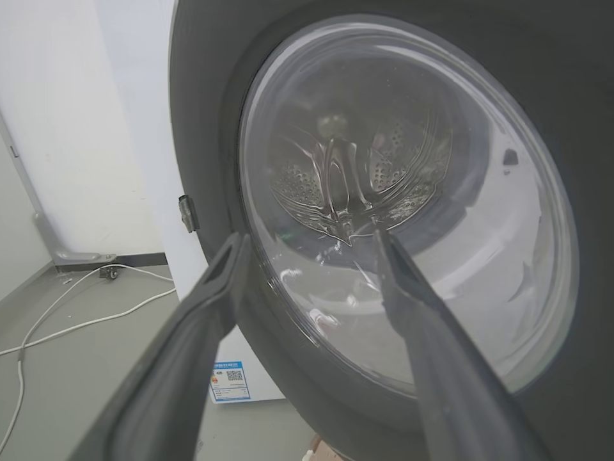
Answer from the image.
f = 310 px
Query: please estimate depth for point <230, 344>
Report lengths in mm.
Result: 554
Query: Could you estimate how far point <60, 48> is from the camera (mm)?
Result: 842
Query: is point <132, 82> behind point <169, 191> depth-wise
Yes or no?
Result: no
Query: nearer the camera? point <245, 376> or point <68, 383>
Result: point <245, 376>
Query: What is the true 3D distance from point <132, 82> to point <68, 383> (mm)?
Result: 763
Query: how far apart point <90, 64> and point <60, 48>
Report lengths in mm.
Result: 85
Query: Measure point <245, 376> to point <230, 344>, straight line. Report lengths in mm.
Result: 94
